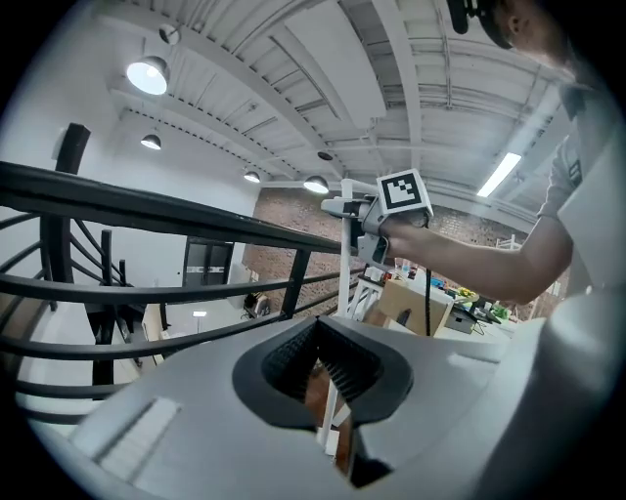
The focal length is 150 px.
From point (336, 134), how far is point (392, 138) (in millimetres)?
1068

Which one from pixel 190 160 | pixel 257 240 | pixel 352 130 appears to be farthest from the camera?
pixel 190 160

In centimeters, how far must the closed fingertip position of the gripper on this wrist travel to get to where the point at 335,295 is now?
113.5

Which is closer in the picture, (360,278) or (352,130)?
(360,278)

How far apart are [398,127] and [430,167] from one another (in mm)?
1258

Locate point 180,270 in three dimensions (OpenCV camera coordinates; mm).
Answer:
(-4875, 927, 4312)

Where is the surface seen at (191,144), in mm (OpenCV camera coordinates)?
(-3872, -3232, 3318)

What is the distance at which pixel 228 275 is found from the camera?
6040 millimetres

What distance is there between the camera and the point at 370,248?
24.1 centimetres

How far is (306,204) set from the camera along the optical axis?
4673 millimetres

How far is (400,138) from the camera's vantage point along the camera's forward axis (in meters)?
2.02

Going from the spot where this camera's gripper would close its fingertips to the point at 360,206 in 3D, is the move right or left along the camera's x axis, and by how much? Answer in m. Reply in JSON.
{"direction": "right", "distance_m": 0.074}

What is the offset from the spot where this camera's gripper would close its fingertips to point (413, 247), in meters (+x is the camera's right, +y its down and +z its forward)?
(0.150, -0.051, 0.100)

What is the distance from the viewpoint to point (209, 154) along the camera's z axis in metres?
3.92

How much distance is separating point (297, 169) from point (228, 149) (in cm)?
256.4

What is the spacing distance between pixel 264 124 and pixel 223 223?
358.2cm

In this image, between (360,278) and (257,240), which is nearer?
(257,240)

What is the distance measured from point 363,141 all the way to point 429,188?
175.6cm

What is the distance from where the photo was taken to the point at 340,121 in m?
2.12

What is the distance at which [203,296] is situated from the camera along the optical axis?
34.6 cm

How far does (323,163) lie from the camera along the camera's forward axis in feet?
12.89

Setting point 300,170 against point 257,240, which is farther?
point 300,170

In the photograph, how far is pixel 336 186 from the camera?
4.08 m

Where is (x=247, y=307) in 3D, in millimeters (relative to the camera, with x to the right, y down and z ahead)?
(-2618, 2454, 5376)

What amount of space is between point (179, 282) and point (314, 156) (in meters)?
6.35

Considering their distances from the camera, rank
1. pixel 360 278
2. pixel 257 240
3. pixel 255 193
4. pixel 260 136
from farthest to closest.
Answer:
pixel 255 193 > pixel 260 136 > pixel 360 278 > pixel 257 240

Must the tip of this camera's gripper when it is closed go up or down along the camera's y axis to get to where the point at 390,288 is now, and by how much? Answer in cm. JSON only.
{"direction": "down", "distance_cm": 11.8}
